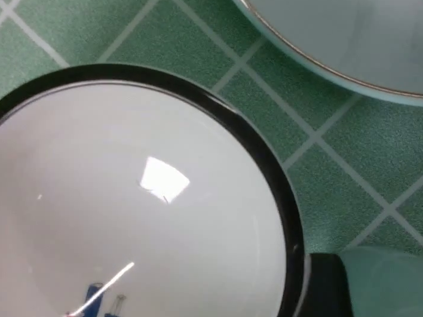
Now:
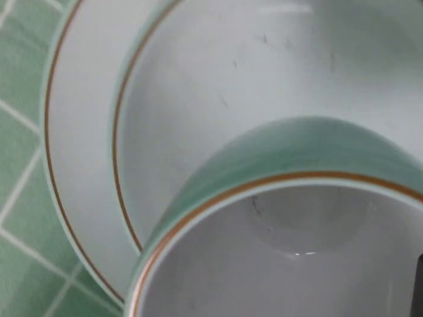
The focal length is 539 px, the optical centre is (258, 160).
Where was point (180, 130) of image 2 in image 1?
out of view
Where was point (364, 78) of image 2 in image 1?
out of view
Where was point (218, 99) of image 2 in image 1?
out of view
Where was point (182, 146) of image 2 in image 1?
out of view
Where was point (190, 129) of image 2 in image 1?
out of view
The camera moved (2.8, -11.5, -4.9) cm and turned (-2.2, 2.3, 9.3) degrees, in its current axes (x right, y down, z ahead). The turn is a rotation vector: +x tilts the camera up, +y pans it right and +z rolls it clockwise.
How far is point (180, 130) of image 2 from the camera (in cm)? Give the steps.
In image 1: out of view, so can't triangulate
Depth by eye ≈ 21.8 cm
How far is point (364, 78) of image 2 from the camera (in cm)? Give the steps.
In image 1: out of view, so can't triangulate
Depth by eye ≈ 21.0 cm
